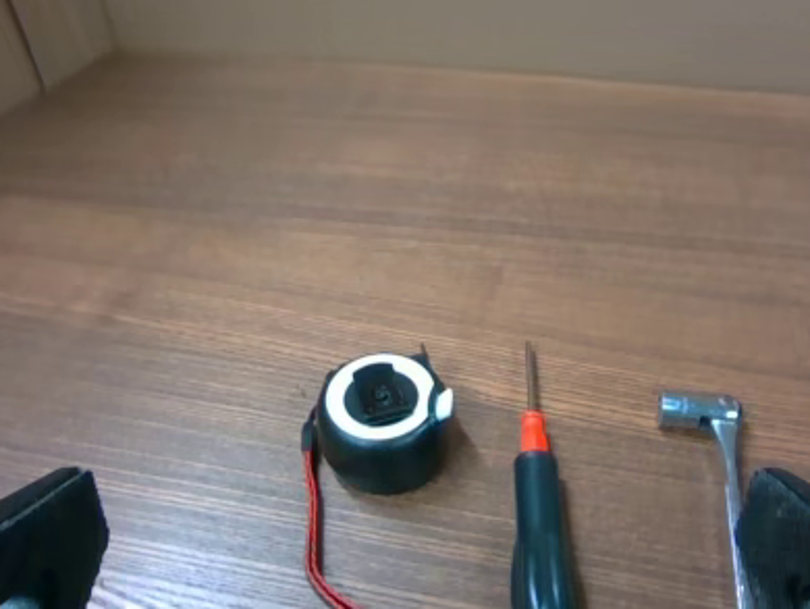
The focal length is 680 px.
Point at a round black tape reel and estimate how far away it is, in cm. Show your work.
Location: (387, 402)
Endpoints: (384, 354), (384, 493)
Apparent size = 493 - 354 = 139 px
True size ≈ 5.6 cm
Depth = focal length * true size / apparent size = 680 * 5.6 / 139 = 27.4 cm
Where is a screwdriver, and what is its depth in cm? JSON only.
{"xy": [543, 601], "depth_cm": 21.7}
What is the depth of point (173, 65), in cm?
66.4
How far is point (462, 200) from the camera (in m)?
0.447
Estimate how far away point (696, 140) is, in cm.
49.9
